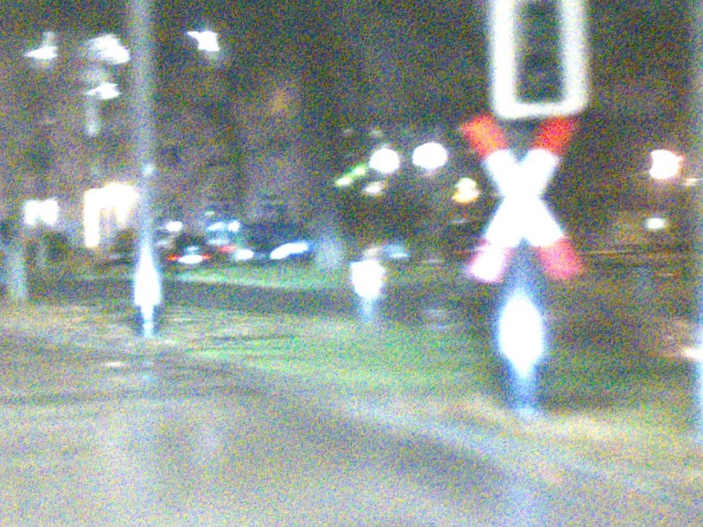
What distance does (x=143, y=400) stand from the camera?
38.2ft

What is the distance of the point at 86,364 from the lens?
1455 cm

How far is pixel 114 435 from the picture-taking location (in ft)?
32.4

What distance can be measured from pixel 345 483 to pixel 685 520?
1997 mm

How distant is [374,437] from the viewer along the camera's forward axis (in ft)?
32.1

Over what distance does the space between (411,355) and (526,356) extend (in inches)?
54.0

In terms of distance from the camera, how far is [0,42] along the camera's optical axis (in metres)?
24.8

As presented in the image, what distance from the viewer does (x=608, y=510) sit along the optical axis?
732 centimetres

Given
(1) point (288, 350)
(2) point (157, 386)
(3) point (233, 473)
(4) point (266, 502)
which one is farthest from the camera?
(1) point (288, 350)

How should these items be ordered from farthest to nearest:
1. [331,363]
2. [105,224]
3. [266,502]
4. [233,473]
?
[105,224] > [331,363] > [233,473] > [266,502]

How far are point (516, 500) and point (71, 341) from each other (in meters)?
11.1

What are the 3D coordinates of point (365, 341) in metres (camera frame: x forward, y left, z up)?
(17.26, -0.17, -0.96)

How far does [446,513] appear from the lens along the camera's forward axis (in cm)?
720

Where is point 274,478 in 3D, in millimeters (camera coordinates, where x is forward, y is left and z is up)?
(8132, 472, -1256)

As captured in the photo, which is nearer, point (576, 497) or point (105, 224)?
point (576, 497)

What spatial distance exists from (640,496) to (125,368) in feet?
25.7

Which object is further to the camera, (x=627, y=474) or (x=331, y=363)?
(x=331, y=363)

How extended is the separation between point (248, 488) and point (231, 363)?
23.0 feet

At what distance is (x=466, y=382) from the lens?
12723mm

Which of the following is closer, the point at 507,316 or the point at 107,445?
the point at 107,445

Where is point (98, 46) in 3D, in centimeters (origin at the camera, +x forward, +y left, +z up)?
(2291, 444, 363)

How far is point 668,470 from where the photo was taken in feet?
25.6

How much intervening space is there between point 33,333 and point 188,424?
9.29 meters
